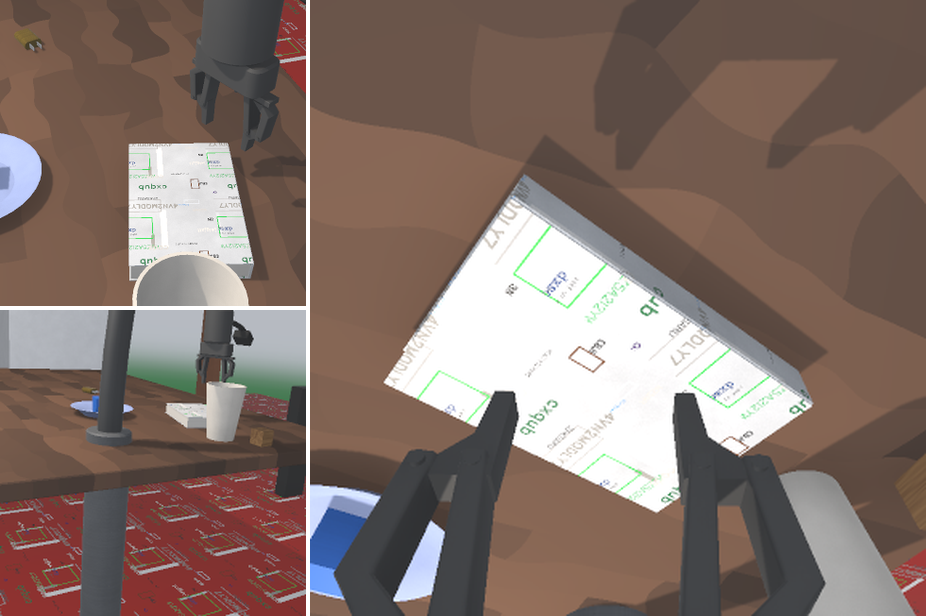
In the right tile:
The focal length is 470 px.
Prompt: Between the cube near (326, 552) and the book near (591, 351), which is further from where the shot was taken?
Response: the cube

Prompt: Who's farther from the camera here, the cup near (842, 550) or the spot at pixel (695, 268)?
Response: the cup near (842, 550)

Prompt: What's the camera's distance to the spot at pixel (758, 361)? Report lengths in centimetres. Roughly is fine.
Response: 23 centimeters

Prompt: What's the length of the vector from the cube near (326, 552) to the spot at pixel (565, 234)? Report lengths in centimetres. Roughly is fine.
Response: 28 centimeters

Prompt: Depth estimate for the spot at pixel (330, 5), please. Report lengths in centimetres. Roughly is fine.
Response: 16 centimeters

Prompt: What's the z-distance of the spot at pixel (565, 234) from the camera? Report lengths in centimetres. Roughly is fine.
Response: 18 centimeters

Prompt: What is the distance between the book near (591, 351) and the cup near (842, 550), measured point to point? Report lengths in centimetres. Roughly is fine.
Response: 18 centimeters

